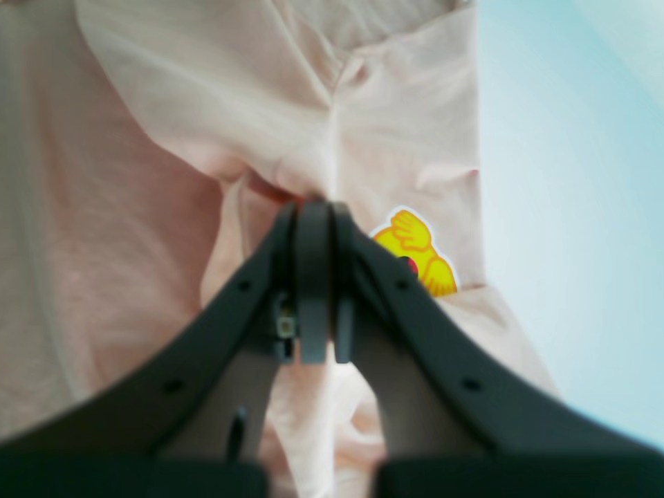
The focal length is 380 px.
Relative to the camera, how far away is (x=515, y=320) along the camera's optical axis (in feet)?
0.956

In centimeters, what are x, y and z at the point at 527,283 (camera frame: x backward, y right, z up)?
(-30.5, 15.6, -2.7)

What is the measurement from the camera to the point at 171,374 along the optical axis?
0.198ft

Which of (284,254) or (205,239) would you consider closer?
(284,254)

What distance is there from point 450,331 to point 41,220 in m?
0.230

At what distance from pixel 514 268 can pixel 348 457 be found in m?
0.193

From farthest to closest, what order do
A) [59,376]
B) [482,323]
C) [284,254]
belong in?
[482,323], [59,376], [284,254]

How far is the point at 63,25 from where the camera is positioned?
0.226m

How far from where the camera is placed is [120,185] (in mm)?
224

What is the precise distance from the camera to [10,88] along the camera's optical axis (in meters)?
0.214

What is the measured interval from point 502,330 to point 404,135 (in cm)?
16.1

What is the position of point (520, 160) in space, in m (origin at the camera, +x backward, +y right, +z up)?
(-0.326, 0.161, 0.076)

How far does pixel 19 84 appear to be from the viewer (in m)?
0.215

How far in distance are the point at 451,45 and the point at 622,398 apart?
12.60 inches

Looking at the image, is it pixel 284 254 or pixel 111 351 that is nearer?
pixel 284 254

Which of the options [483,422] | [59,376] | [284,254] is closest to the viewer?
[483,422]

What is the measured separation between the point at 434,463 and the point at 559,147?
1.236 ft

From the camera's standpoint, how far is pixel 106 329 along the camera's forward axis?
0.686ft

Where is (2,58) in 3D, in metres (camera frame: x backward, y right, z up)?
(-0.215, -0.192, 0.111)

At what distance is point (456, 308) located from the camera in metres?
0.268

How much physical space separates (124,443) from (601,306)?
0.379 meters

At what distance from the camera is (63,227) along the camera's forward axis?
210 millimetres

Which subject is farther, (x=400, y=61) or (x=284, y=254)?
(x=400, y=61)
